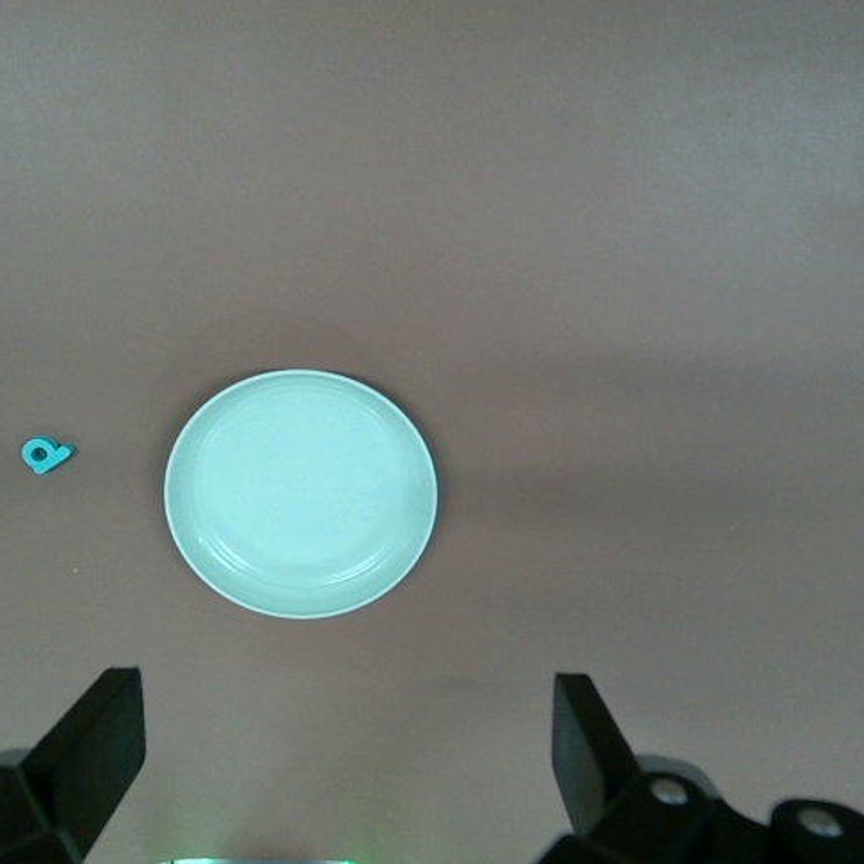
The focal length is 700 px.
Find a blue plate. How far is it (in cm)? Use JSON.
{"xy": [301, 477], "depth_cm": 52.8}
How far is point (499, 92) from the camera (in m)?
0.456
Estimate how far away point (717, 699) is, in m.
0.619
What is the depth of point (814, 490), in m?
0.561
